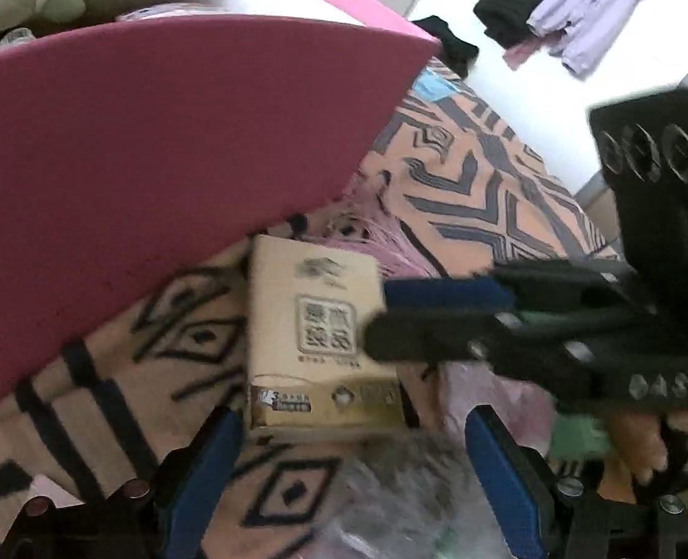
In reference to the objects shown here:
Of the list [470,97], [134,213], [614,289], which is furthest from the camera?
[470,97]

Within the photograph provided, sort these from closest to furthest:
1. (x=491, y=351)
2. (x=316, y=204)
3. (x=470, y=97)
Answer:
(x=491, y=351), (x=316, y=204), (x=470, y=97)

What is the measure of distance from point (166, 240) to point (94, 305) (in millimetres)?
30

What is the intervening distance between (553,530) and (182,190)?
0.120 m

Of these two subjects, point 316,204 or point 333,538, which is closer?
point 333,538

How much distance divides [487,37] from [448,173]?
1509mm

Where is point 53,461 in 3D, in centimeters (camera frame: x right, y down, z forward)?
(-8.8, 5.1, 7.9)

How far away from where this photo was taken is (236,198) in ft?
0.386

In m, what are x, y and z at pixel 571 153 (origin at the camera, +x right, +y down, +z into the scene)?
(0.874, -0.513, 1.238)

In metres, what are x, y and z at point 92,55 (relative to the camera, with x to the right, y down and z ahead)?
(-0.041, -0.038, 0.044)

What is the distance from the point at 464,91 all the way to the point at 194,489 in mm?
547

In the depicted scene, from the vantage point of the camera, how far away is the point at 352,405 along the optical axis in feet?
0.385

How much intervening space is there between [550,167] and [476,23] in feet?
2.379

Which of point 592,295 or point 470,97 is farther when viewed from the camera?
point 470,97

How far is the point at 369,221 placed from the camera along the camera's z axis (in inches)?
8.11

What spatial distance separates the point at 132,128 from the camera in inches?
2.54

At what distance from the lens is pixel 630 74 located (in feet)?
3.100

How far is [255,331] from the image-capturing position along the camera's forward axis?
118 millimetres

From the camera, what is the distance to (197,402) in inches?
4.58

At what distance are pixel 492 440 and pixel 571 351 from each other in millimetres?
33

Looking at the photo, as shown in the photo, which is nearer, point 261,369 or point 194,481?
point 194,481

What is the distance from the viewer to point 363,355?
0.421 ft

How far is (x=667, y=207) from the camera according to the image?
0.333ft
